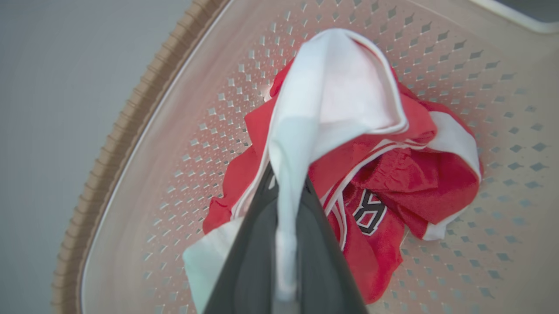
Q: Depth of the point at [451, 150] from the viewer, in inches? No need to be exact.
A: The point at [451, 150] appears at a camera distance of 7 inches.
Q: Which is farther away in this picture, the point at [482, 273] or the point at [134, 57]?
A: For the point at [482, 273] versus the point at [134, 57], the deeper object is the point at [134, 57].
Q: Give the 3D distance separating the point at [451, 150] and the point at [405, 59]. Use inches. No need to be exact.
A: Taking depth into account, the point at [451, 150] and the point at [405, 59] are 3 inches apart.
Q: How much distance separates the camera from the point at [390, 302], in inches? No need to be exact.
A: The point at [390, 302] sits 8 inches from the camera.
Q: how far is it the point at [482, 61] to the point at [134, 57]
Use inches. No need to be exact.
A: The distance of the point at [482, 61] from the point at [134, 57] is about 15 inches.
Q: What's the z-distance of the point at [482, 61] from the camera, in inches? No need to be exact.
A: From the lens, the point at [482, 61] is about 6 inches away.
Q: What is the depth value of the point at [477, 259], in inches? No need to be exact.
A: The point at [477, 259] sits 6 inches from the camera.
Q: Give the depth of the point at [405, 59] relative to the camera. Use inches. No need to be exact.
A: The z-distance from the camera to the point at [405, 59] is 7 inches.
